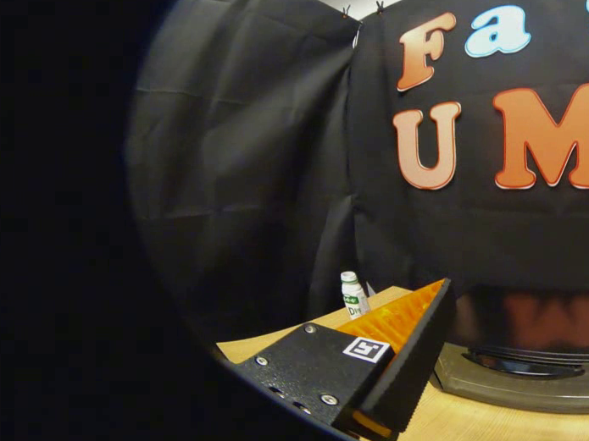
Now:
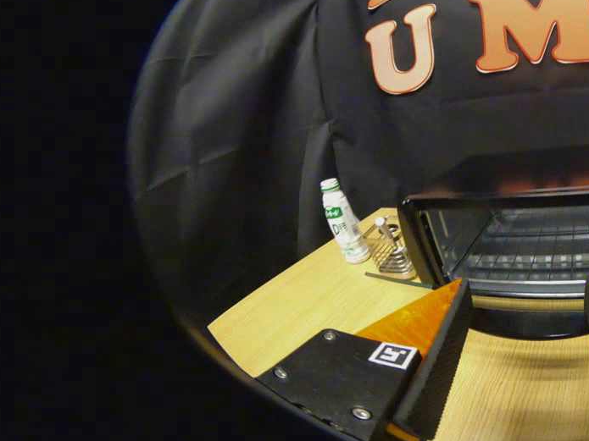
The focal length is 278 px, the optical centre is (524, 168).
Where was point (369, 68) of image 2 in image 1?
[395, 153]
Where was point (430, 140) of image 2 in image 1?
[445, 238]
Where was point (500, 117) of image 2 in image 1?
[513, 230]
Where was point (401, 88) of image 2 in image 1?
[423, 183]
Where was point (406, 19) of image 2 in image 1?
[432, 113]
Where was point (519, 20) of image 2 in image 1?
[539, 137]
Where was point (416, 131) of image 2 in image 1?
[433, 227]
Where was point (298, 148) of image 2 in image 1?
[320, 215]
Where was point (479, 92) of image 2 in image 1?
[495, 203]
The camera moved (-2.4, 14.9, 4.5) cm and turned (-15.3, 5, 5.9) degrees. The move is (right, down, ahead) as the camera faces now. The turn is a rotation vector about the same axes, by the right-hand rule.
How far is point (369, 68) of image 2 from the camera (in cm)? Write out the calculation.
Same point in image 1: (395, 153)
Lens distortion: too large to triangulate
Estimated depth ~ 75.1 cm
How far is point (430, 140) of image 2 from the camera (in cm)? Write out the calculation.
Same point in image 1: (445, 238)
Lens distortion: too large to triangulate
Estimated depth ~ 76.8 cm
